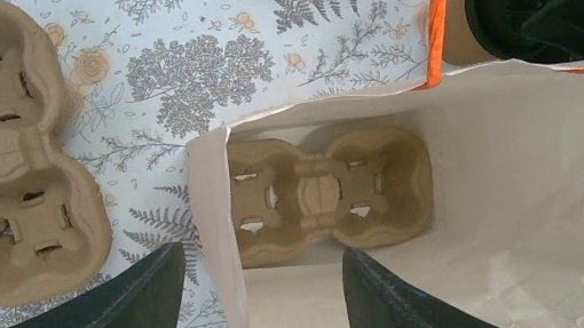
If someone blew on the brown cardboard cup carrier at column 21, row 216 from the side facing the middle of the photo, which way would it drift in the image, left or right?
left
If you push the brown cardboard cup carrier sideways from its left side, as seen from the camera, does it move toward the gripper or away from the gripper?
toward the gripper
